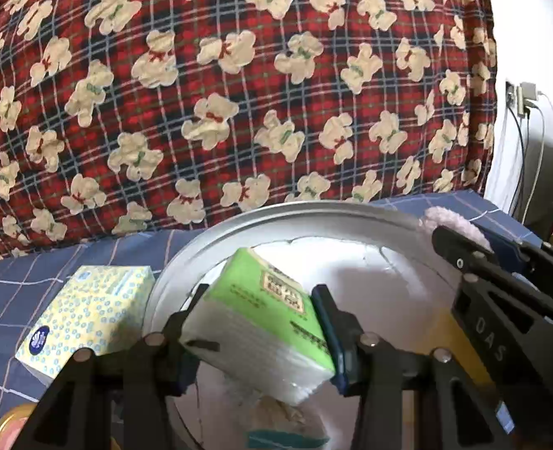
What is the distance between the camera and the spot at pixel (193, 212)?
It's about 0.366 m away.
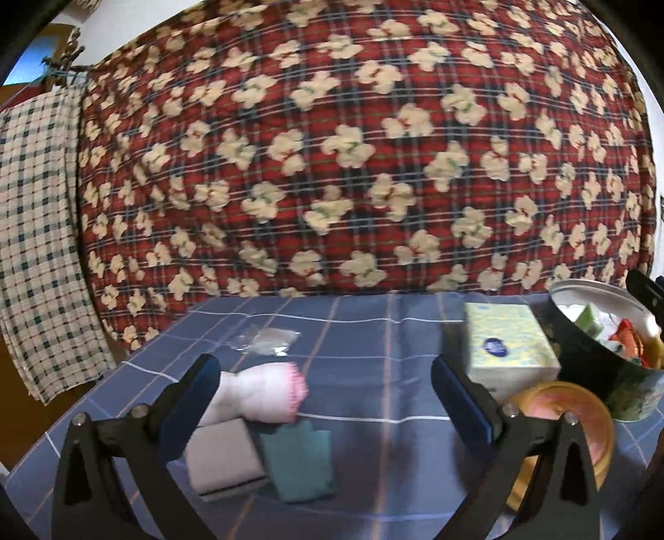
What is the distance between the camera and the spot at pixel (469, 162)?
It's about 0.320 m away.
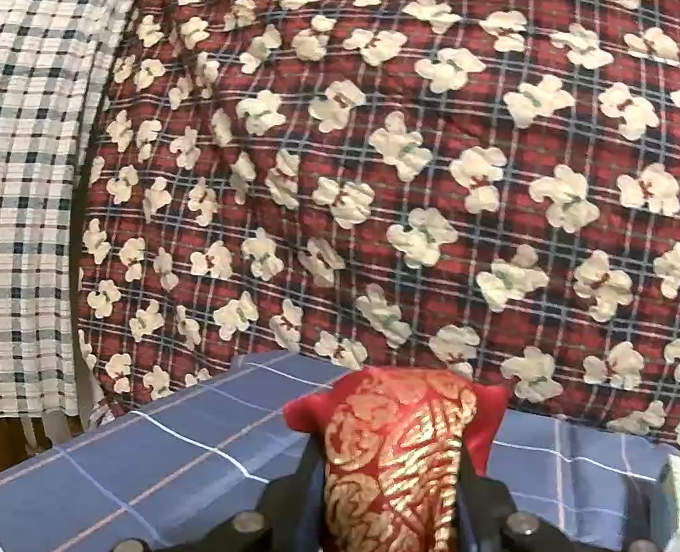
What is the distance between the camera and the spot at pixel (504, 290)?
It's about 0.420 m away.
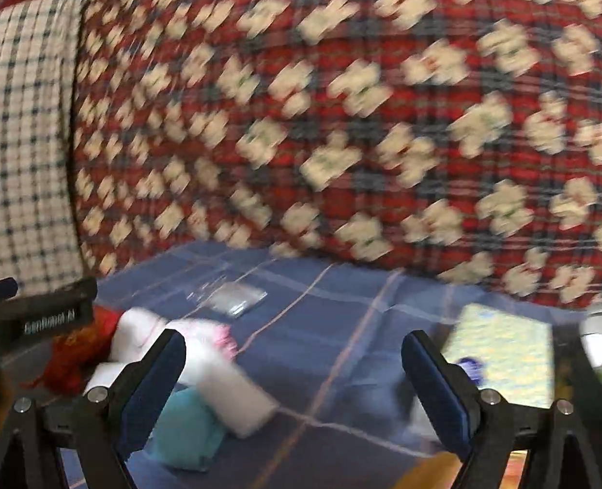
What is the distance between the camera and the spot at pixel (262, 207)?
It's about 0.472 m away.
